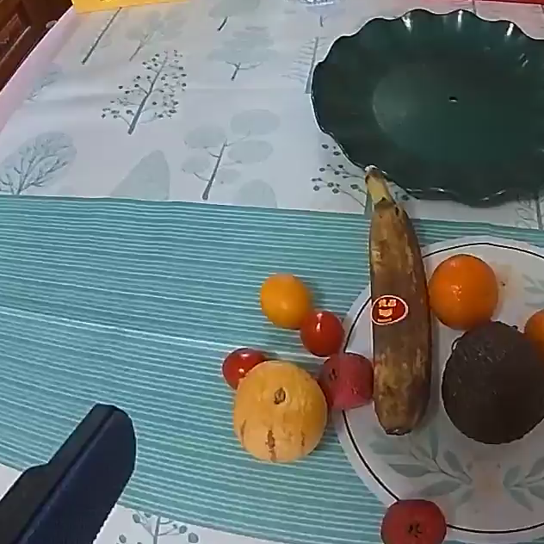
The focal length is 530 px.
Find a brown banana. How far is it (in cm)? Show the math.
Location: (401, 321)
Edges: (371, 301), (428, 299)
Apparent size = sqrt((428 - 371)^2 + (301 - 299)^2) = 57 px
True size ≈ 3.4 cm
Distance = focal length * true size / apparent size = 530 * 3.4 / 57 = 31.6 cm
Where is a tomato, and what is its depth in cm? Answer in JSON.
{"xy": [416, 522], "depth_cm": 24.9}
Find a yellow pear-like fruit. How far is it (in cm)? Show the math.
Location: (281, 406)
Edges: (275, 461), (284, 361)
Apparent size = sqrt((284 - 275)^2 + (461 - 361)^2) = 100 px
True size ≈ 5.4 cm
Distance = focal length * true size / apparent size = 530 * 5.4 / 100 = 28.6 cm
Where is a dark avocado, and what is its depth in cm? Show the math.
Location: (497, 383)
Edges: (454, 424), (533, 345)
Apparent size = sqrt((533 - 454)^2 + (424 - 345)^2) = 112 px
True size ≈ 6.0 cm
Distance = focal length * true size / apparent size = 530 * 6.0 / 112 = 28.4 cm
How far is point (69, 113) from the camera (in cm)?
48.2
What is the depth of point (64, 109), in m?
0.486
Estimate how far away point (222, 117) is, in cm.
45.5
